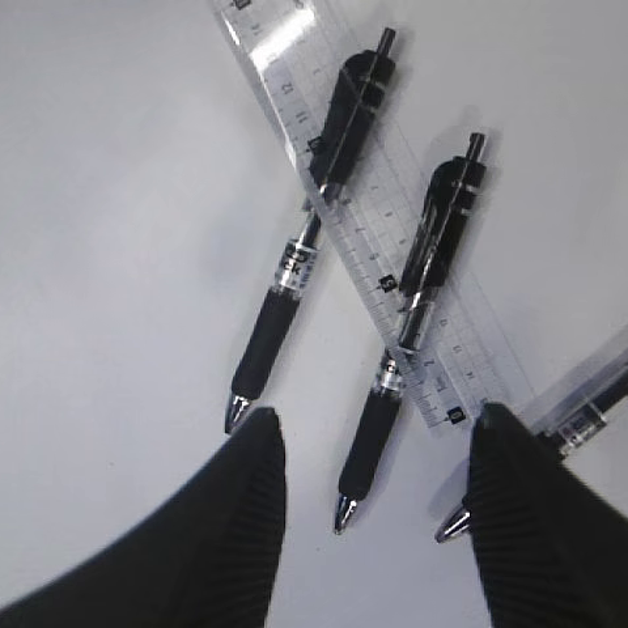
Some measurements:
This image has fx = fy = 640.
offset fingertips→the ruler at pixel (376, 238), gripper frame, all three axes It needs 0.2 centimetres right, 0.0 centimetres up and 10.1 centimetres forward.
